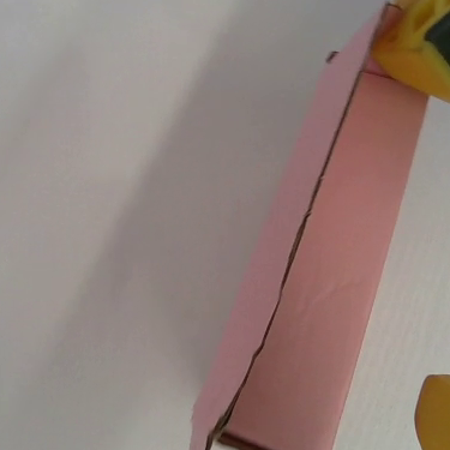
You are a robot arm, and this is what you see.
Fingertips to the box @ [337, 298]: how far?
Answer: around 9.8 centimeters
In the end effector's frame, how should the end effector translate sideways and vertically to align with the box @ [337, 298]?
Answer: right 5.6 centimeters, then down 2.8 centimeters
